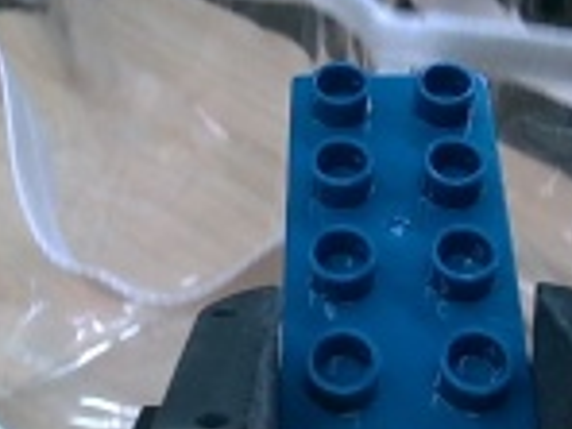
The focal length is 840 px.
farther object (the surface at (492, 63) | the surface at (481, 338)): The surface at (492, 63).
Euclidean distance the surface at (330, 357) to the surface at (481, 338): 2 centimetres.
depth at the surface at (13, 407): 35 centimetres.
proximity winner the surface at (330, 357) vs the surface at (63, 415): The surface at (330, 357).
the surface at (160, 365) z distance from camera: 38 centimetres.
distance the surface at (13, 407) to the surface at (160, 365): 6 centimetres.
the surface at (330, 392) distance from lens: 9 centimetres.
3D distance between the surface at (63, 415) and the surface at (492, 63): 25 centimetres.
